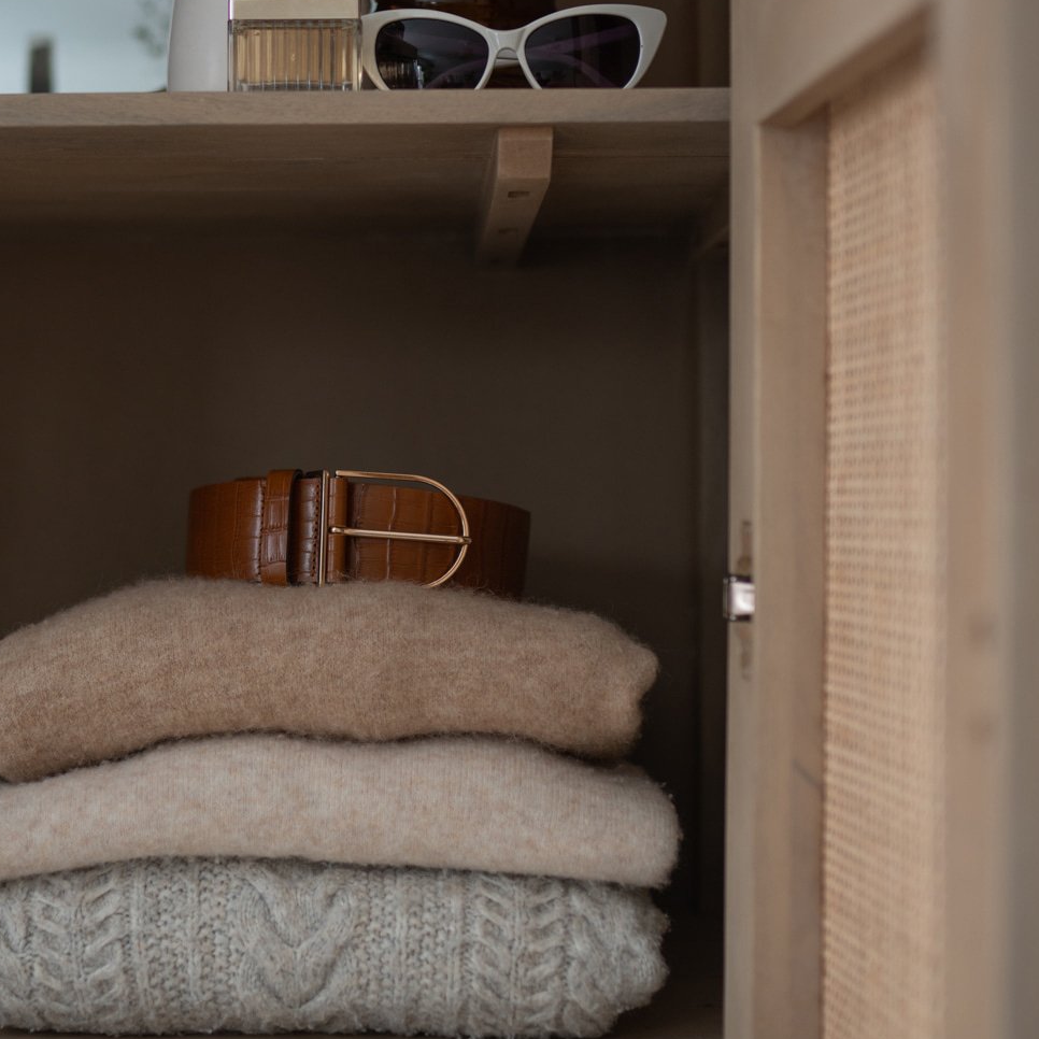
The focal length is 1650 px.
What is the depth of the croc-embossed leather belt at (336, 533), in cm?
99.9
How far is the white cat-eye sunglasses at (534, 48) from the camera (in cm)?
97.6
